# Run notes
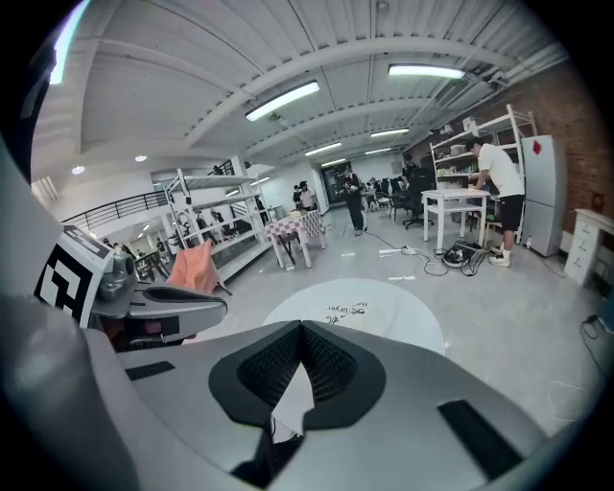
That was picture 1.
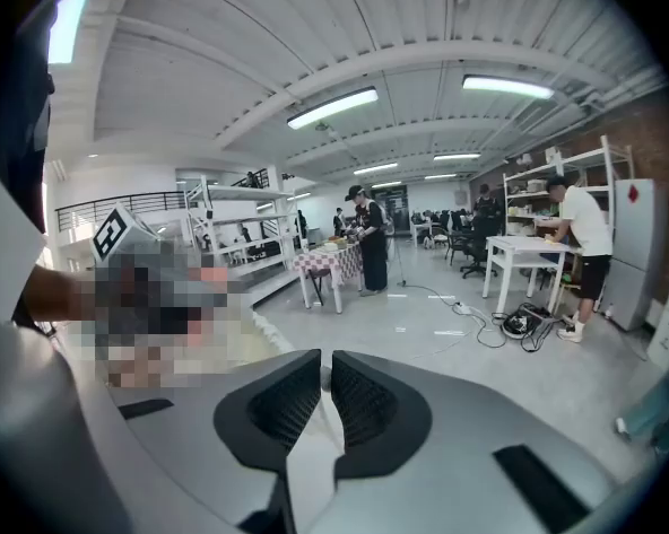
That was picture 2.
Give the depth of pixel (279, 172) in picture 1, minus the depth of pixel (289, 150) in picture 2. 2.04 m
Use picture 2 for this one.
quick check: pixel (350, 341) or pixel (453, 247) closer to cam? pixel (350, 341)
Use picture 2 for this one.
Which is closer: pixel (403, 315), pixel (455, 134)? pixel (403, 315)
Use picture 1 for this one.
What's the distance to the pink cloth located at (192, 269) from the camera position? 1.59 m
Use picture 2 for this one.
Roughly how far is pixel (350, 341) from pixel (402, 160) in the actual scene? 4.83 m
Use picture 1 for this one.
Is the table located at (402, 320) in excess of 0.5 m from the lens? no
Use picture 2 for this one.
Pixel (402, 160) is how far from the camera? 4.12 m
